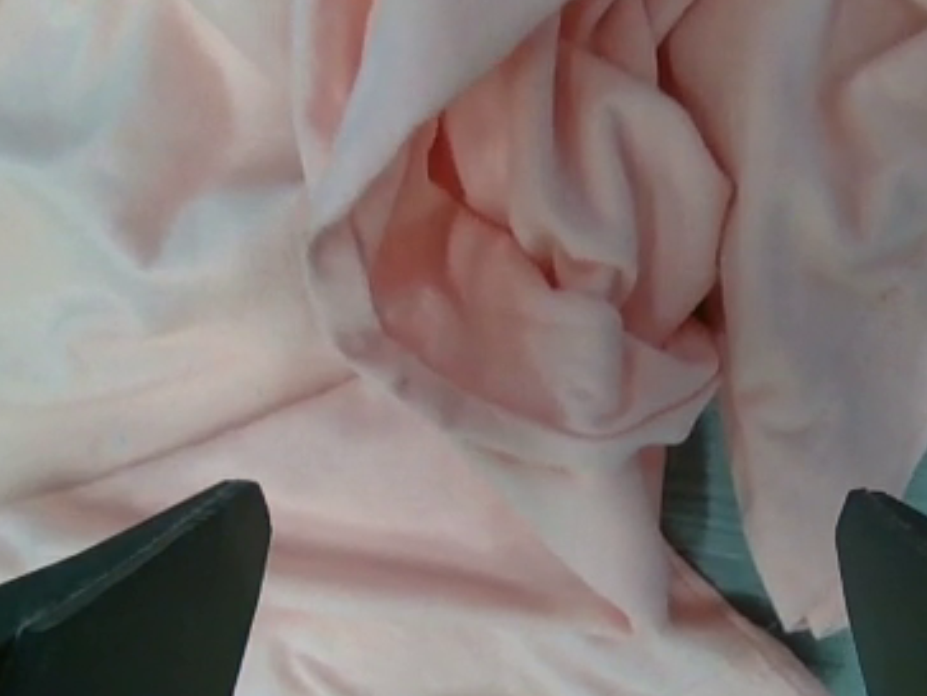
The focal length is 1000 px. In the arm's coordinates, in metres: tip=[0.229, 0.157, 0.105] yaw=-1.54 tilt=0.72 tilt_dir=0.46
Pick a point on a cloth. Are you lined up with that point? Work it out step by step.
Cloth: at (365, 149)
Where the gripper would land if lowered vertically: (622, 443)
Gap right in the picture ≈ -0.040 m
Gap up in the picture ≈ 0.053 m
Picture right, in the arm's axes = (cos(yaw), sin(yaw)) = (cos(-1.54), sin(-1.54)) = (0.031, -1.000)
Picture up, in the arm's axes = (-sin(yaw), cos(yaw)) = (1.000, 0.031)
Move = gap right × picture right + gap up × picture up = -0.040 × (0.031, -1.000) + 0.053 × (1.000, 0.031) = (0.052, 0.042) m
Target = tip + move = (0.229, 0.157) + (0.052, 0.042) = (0.281, 0.199) m
Length of the move = √(0.052² + 0.042²) = 0.067 m
Lined up (within 0.02 m)? 0.067 ≥ 0.02, so no
